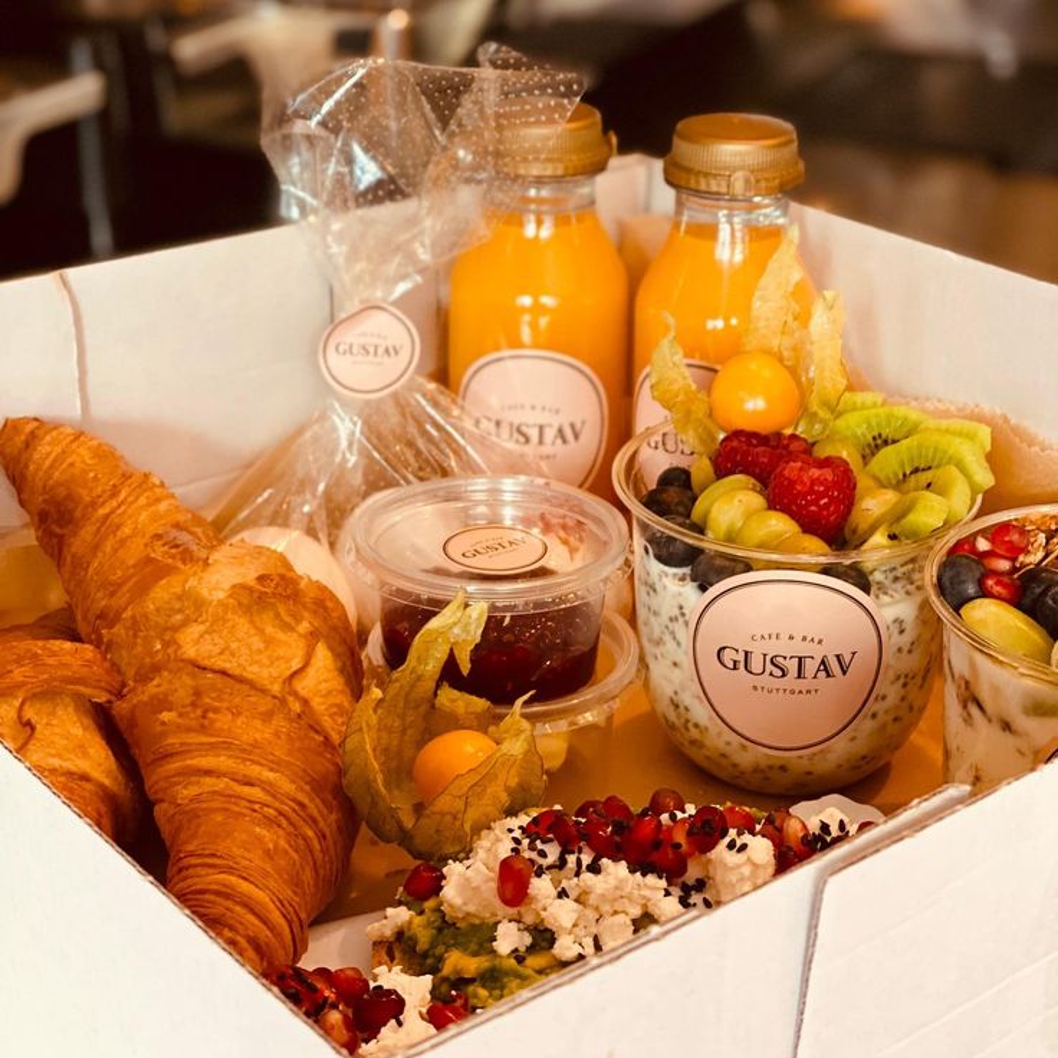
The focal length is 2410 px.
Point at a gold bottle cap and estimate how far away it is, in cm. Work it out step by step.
Pixel: (735, 155)
Edge pixels: (667, 155), (799, 157)
Size in pixels = √((799 - 667)² + (157 - 155)²) = 132 px
Physical size ≈ 4.0 cm
Depth = focal length × physical size / size in pixels = 2410 × 4.0 / 132 = 73.0 cm
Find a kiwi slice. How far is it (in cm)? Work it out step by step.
Pixel: (932, 459)
Edge pixels: (873, 459), (986, 460)
Size in pixels = √((986 - 873)² + (460 - 459)²) = 113 px
Physical size ≈ 3.1 cm
Depth = focal length × physical size / size in pixels = 2410 × 3.1 / 113 = 66.1 cm
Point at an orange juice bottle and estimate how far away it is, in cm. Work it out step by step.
Pixel: (546, 308)
Edge pixels: (546, 127), (555, 477)
Size in pixels = √((555 - 546)² + (477 - 127)²) = 350 px
Physical size ≈ 11.2 cm
Depth = focal length × physical size / size in pixels = 2410 × 11.2 / 350 = 77.1 cm
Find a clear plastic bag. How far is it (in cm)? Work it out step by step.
Pixel: (378, 249)
Edge pixels: (318, 572), (434, 68)
Size in pixels = √((434 - 318)² + (572 - 68)²) = 517 px
Physical size ≈ 16.6 cm
Depth = focal length × physical size / size in pixels = 2410 × 16.6 / 517 = 77.4 cm
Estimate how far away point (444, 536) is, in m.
0.700
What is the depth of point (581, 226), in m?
0.771
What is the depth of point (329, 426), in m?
0.782
